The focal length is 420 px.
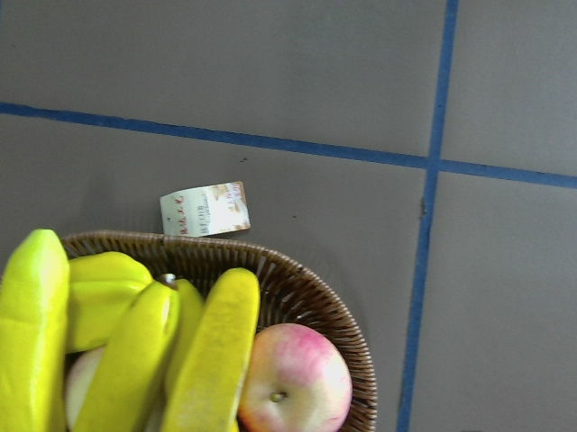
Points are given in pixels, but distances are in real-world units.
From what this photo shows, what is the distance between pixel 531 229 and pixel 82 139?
1.275 feet

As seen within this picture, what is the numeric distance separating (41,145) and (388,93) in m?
0.304

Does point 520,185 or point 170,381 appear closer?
point 170,381

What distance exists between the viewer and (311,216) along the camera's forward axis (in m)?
0.351

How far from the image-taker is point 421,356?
341mm

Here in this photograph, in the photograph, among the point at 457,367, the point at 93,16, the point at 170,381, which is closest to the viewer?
the point at 170,381

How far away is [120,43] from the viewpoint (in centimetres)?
36.7

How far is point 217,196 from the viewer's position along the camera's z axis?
0.350 m

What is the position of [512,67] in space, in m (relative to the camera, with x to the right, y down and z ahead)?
(0.189, -0.125, 0.353)

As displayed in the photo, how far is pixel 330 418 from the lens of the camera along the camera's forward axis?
260 mm

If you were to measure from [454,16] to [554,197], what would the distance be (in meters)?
0.175

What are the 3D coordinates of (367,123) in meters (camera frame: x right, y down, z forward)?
(0.066, -0.077, 0.354)

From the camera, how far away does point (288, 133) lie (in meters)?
0.356

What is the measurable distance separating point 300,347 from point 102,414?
122 millimetres

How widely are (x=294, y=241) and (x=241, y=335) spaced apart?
111 millimetres

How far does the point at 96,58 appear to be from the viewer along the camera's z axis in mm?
367

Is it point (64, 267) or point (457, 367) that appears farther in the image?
point (457, 367)

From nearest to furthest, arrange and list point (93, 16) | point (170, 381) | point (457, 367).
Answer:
point (170, 381), point (457, 367), point (93, 16)

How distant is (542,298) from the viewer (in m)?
0.341

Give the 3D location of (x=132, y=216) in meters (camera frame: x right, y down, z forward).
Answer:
(-0.134, 0.002, 0.357)

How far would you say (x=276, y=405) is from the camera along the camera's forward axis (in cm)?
26.5

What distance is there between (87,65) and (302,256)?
25.3 cm
